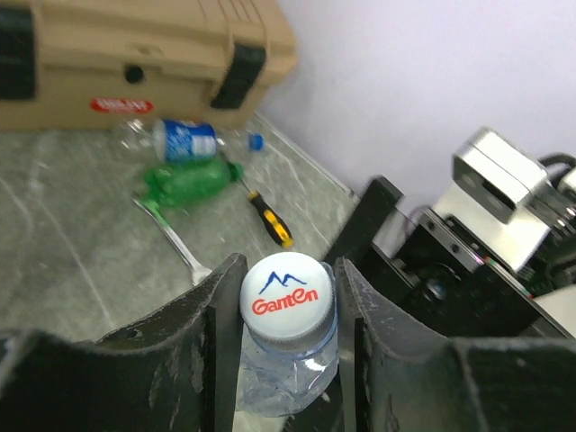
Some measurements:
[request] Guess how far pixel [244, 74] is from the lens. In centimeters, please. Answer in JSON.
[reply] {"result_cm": 52.5}
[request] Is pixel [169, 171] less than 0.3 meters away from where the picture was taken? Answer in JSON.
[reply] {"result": false}
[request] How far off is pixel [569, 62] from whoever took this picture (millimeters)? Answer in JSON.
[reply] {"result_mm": 516}
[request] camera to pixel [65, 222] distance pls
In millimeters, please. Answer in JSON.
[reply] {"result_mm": 494}
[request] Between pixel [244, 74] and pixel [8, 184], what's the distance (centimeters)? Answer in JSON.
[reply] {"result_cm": 32.1}
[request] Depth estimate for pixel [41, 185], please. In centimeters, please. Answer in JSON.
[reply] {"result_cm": 50.3}
